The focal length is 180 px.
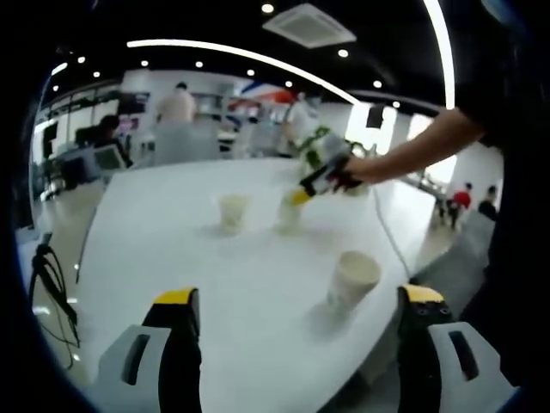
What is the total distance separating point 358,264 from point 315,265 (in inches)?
5.73

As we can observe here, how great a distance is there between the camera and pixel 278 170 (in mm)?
1097

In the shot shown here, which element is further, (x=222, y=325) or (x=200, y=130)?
(x=200, y=130)

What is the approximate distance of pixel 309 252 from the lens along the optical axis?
1.422 ft

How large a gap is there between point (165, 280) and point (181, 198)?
0.37 m

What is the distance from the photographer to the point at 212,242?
39.5 centimetres

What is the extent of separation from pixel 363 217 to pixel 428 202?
1028mm

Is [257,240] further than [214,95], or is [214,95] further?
[214,95]

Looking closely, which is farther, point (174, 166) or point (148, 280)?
point (174, 166)

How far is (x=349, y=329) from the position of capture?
252 mm

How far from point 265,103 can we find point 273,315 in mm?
5942

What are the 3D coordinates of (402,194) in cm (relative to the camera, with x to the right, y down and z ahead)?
(83.3, -12.9, 122.5)

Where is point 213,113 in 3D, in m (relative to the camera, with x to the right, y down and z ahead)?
(-2.212, -2.709, 4.158)

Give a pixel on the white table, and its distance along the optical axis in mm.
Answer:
(163,250), 324 mm

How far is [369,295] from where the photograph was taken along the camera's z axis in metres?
0.33

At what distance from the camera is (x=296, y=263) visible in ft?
1.28

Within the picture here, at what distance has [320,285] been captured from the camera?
34.2cm

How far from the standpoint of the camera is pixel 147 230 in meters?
0.36
